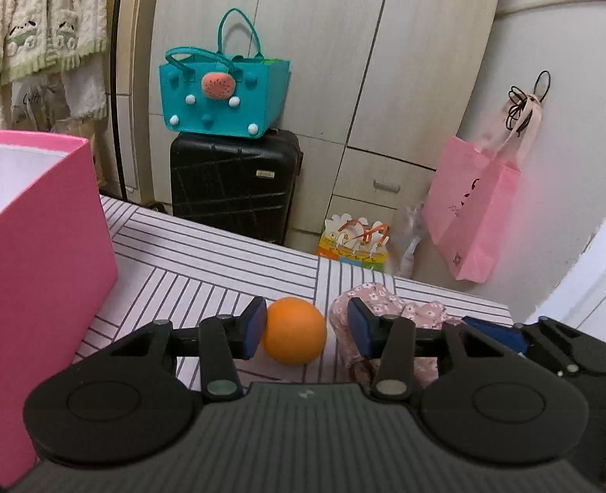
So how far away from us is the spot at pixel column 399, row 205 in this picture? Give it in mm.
1005 millimeters, roughly.

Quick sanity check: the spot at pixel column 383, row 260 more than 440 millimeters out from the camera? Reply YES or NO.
YES.

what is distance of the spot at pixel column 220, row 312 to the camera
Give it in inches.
Roughly 7.5 inches from the viewpoint.

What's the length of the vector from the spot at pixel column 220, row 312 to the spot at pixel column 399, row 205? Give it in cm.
Close to 93.1 centimeters.

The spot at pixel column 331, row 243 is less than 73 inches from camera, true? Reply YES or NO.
YES.

